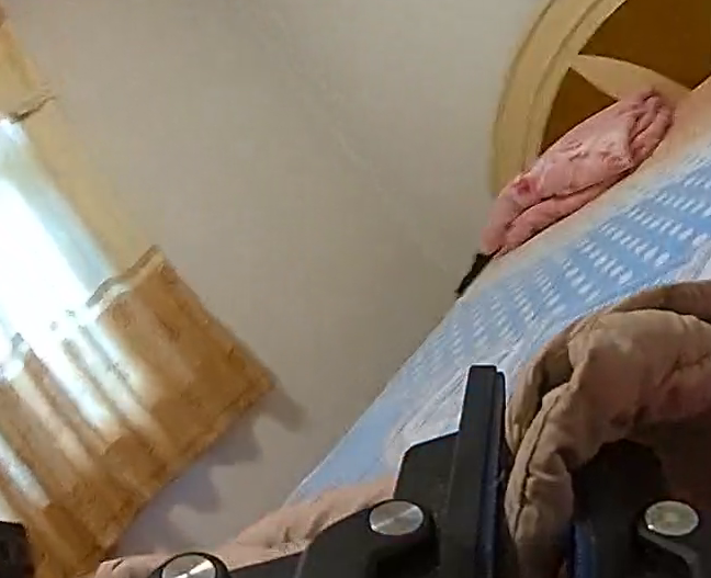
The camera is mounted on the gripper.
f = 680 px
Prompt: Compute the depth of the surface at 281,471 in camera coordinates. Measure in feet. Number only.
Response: 7.6

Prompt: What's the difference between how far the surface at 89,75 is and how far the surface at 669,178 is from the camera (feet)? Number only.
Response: 4.0

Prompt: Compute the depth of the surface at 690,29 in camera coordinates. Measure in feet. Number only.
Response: 5.7

